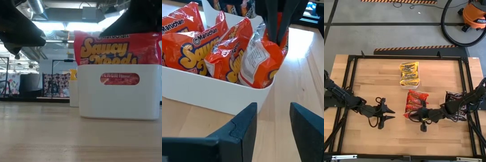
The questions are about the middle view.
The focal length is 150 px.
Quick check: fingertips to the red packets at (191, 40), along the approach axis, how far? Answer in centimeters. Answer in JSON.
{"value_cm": 11.5}
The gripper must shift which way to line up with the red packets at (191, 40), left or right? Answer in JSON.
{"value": "left"}
